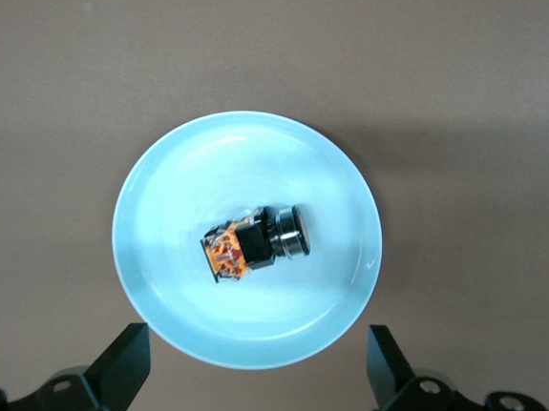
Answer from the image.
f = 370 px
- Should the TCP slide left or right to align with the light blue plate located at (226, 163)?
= left
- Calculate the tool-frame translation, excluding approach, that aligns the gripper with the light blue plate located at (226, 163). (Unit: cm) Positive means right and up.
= (-2.8, 8.3)
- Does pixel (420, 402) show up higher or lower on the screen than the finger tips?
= lower
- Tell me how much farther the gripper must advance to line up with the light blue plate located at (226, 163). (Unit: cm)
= 9.9
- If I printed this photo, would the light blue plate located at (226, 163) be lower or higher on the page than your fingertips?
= higher
